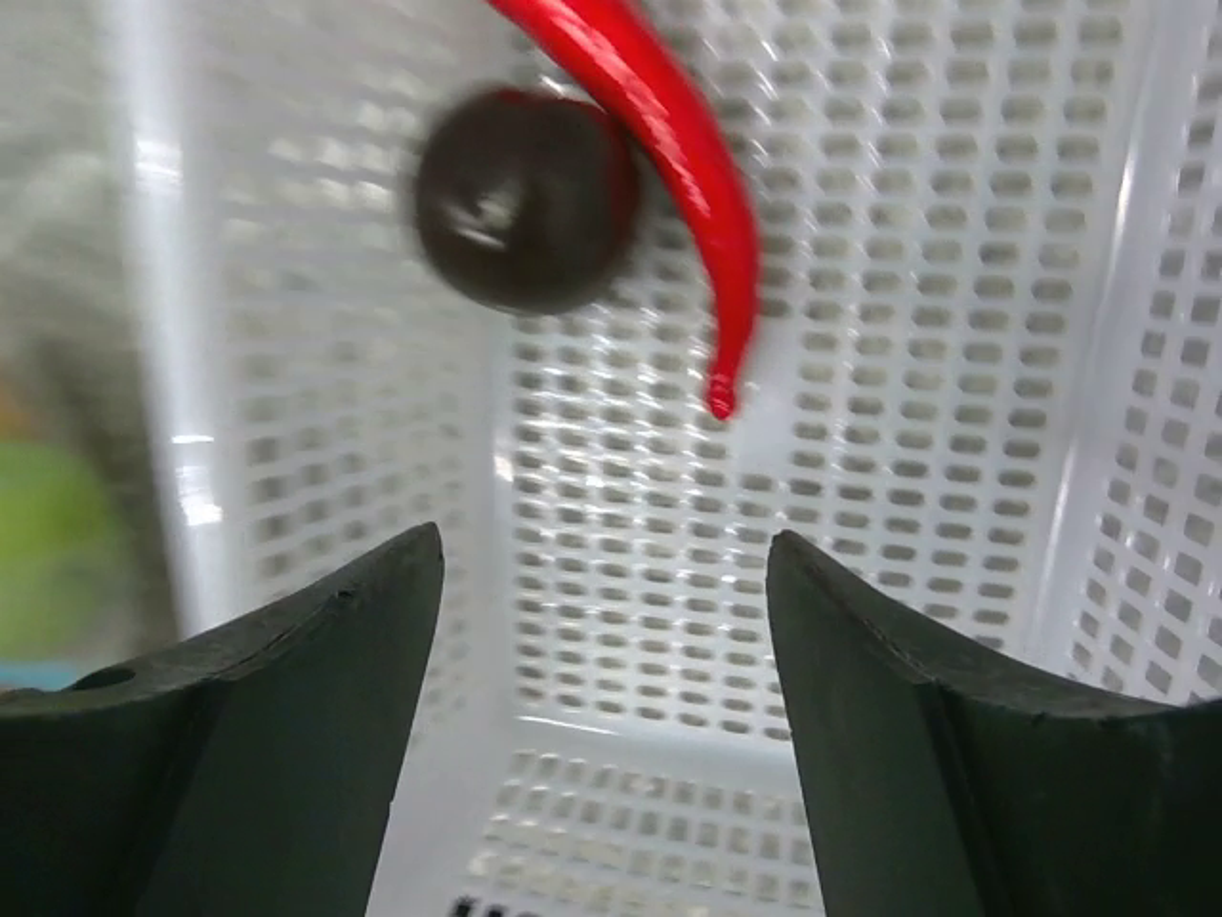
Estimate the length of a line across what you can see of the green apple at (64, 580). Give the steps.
Physical size ≈ 7.4 cm
Edge pixels: (64, 451), (64, 656)
Size in the image = 656 - 451 = 205 px
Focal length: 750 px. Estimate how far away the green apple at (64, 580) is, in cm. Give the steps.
Depth = focal length × physical size / size in the image = 750 × 7.4 / 205 = 27.1 cm
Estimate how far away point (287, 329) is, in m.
0.186
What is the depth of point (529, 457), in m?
0.265
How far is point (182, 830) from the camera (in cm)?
6.6
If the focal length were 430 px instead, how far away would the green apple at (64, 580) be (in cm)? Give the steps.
Depth = focal length × physical size / size in the image = 430 × 7.4 / 205 = 15.5 cm
